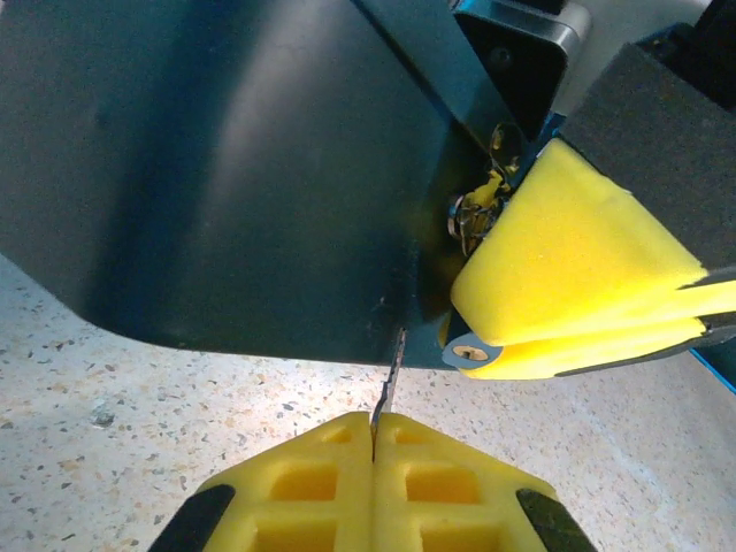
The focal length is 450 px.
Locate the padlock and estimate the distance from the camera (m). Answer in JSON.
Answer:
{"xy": [469, 352], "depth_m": 0.104}

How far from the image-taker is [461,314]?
0.325 feet

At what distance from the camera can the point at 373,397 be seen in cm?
23.0

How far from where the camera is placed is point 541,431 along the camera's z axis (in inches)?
11.30

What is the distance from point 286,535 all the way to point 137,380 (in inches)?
5.34

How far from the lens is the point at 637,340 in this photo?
4.02 inches

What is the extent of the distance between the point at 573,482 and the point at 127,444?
9.72 inches

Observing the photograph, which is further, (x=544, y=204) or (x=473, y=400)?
(x=473, y=400)

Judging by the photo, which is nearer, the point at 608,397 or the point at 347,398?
the point at 347,398

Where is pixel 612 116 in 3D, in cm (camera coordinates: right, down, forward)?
(4.4, -2.9, 8.0)

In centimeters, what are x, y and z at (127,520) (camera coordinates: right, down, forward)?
(-7.5, 7.7, 13.9)

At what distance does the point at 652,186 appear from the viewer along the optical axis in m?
0.077

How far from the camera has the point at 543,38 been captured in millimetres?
137

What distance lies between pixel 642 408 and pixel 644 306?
37.9 centimetres

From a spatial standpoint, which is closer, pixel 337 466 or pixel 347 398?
pixel 337 466

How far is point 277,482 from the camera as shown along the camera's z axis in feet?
0.229

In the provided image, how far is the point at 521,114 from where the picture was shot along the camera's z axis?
15.9cm

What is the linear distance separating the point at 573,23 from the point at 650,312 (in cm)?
9.8

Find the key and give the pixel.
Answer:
[392, 375]
